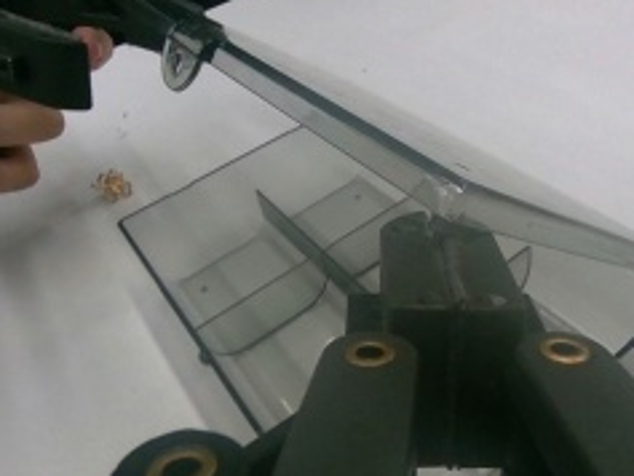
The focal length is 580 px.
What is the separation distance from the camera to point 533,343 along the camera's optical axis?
72 mm

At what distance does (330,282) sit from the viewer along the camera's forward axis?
26.0cm

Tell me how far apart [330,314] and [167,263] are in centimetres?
8.2

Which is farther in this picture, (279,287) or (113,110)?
(113,110)

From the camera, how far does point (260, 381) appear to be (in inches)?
9.00

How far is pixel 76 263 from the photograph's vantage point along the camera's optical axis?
316 millimetres

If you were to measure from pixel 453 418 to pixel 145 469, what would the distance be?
0.040 meters

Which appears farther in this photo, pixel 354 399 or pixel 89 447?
pixel 89 447

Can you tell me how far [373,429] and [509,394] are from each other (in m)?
0.027

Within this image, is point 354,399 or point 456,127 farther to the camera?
point 456,127

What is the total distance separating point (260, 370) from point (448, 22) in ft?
1.020

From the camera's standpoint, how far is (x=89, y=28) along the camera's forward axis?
0.267m

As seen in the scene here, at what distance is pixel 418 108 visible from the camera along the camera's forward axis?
1.150ft

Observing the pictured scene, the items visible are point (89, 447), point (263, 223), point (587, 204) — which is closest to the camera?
point (89, 447)

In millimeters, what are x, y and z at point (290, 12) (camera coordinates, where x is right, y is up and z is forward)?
(-20, 188, 501)

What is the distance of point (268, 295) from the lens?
26.2cm

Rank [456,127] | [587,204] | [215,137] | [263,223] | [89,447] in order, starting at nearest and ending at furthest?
[89,447], [587,204], [263,223], [456,127], [215,137]

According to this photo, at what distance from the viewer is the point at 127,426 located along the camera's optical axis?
0.232m

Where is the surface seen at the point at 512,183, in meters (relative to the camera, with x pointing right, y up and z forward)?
(0.097, 0.027, 0.282)

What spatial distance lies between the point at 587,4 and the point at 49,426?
417mm

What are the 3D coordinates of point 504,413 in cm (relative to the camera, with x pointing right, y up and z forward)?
(2.6, -2.4, 7.6)

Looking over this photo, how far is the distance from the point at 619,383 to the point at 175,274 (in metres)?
0.241

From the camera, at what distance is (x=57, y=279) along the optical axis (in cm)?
31.0
